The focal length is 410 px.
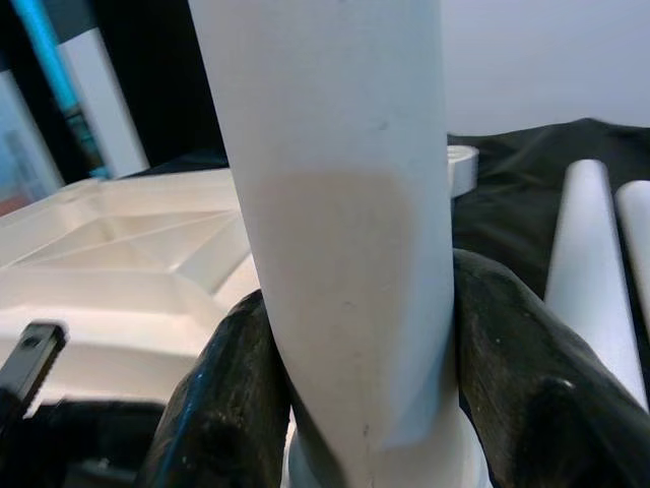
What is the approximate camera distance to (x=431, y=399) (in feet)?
0.234

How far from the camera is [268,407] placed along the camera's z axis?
66 millimetres

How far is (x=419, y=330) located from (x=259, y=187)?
3.4 centimetres

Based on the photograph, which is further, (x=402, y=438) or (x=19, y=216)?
(x=19, y=216)

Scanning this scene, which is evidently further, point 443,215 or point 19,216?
point 19,216

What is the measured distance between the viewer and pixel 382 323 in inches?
2.47

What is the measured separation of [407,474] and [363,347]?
30 millimetres

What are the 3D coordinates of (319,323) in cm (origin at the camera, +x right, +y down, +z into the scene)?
(-0.1, 1.3, 6.4)

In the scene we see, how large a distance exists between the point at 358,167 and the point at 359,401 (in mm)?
39

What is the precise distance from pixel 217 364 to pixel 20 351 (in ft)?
0.327

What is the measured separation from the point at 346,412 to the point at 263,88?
53 millimetres

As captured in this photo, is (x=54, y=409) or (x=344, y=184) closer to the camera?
(x=344, y=184)

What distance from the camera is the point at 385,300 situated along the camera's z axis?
0.062 meters

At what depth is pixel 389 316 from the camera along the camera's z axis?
6.3cm

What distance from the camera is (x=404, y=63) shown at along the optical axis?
0.056m

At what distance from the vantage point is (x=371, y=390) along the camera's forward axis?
0.067 m

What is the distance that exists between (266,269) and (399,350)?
0.025 m

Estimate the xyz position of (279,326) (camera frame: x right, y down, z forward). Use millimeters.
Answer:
(-8, 15, 69)

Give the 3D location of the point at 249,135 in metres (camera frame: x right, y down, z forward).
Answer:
(-0.011, -0.015, 0.060)

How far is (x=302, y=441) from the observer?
8.0 centimetres

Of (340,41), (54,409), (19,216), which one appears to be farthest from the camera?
(19,216)

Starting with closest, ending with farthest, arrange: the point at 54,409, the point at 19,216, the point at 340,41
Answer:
1. the point at 340,41
2. the point at 54,409
3. the point at 19,216

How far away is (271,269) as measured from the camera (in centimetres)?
6.6
